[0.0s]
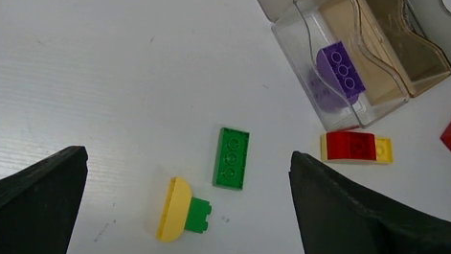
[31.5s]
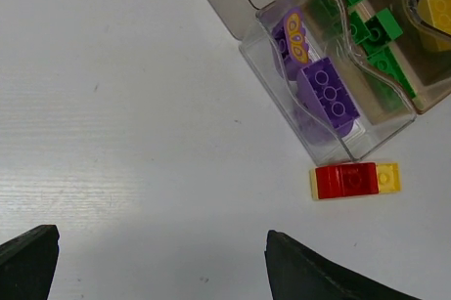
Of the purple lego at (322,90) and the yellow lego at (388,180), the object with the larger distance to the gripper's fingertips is the yellow lego.
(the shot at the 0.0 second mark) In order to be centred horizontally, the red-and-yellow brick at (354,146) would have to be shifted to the left.
